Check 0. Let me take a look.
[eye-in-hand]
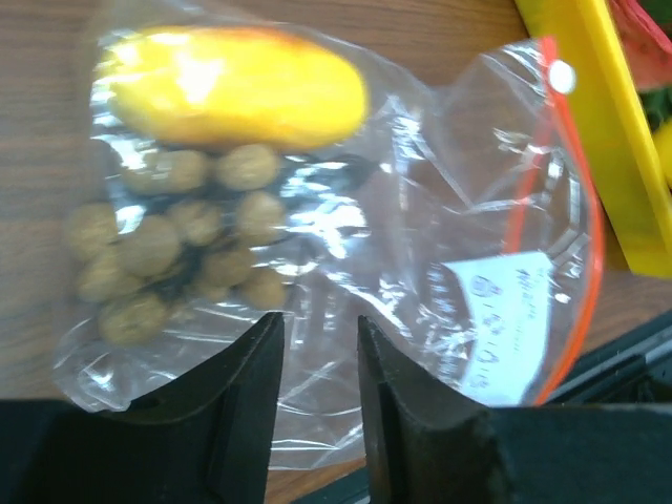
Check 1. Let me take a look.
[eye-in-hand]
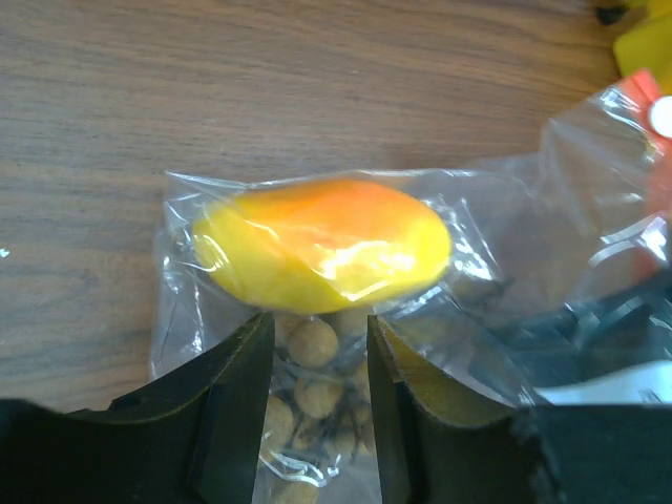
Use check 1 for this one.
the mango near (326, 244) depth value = 16.5 cm
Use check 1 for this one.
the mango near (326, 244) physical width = 5.7 cm
